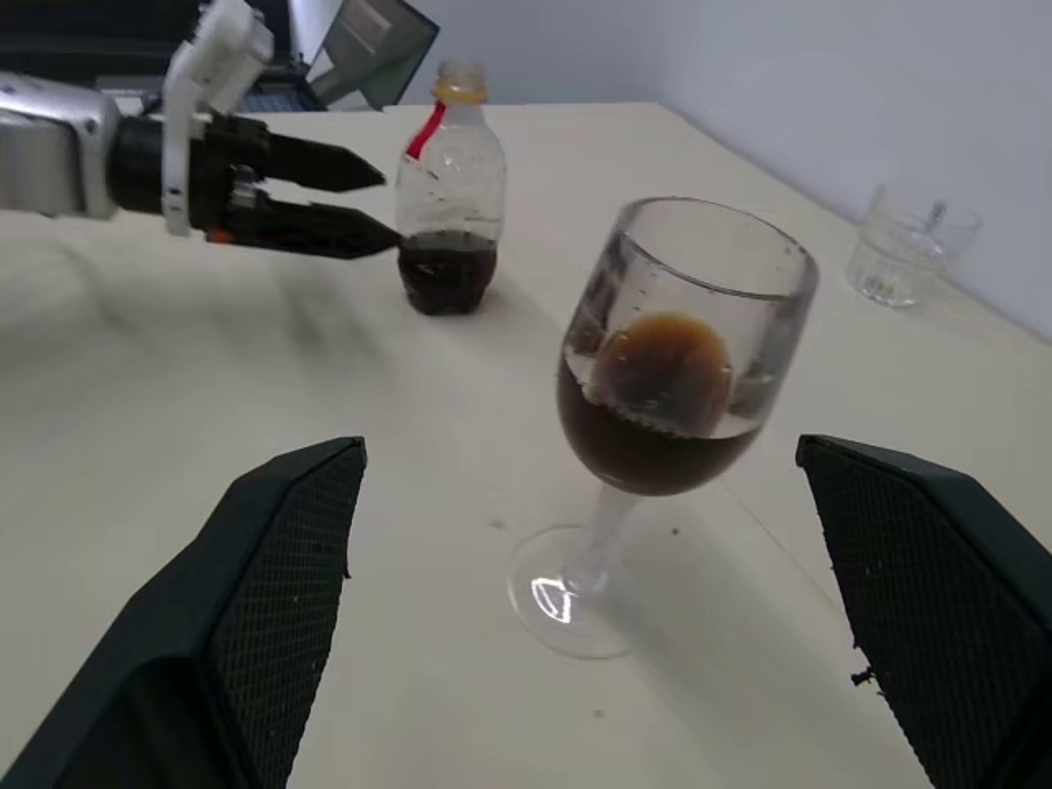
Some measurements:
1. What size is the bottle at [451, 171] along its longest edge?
145 mm
